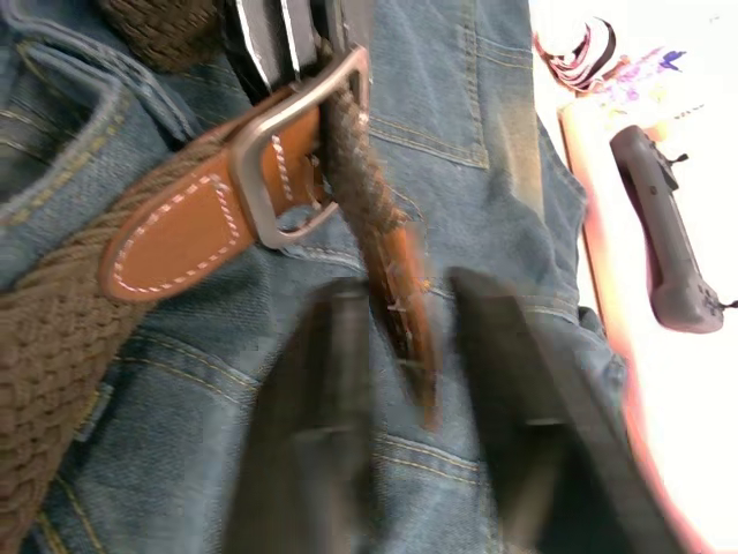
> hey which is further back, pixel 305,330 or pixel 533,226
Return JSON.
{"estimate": "pixel 533,226"}
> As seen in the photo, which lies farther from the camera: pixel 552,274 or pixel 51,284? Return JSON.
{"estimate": "pixel 552,274"}
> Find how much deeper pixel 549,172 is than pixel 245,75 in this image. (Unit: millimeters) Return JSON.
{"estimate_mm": 288}
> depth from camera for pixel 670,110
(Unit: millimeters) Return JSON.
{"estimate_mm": 483}
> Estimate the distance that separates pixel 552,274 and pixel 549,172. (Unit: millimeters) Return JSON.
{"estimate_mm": 149}
